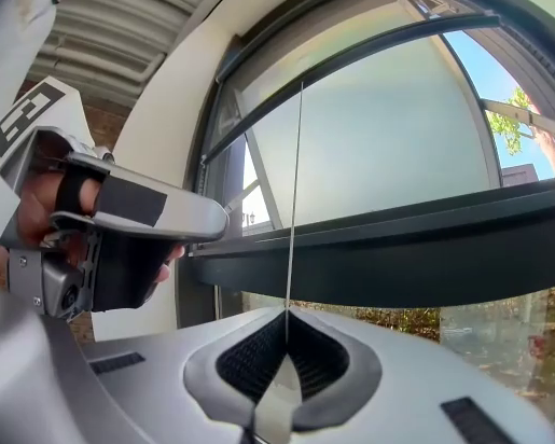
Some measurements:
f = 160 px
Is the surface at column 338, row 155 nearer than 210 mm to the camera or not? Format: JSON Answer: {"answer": false}
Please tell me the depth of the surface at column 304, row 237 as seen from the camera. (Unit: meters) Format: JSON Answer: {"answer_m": 0.199}
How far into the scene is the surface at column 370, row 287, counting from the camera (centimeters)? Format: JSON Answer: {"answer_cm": 14.9}
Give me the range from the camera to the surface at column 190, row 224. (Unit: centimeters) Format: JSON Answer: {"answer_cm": 8.8}
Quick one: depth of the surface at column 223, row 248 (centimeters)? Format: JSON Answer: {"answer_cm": 32.1}
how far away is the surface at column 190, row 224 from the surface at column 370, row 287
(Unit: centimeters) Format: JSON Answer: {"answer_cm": 17.4}
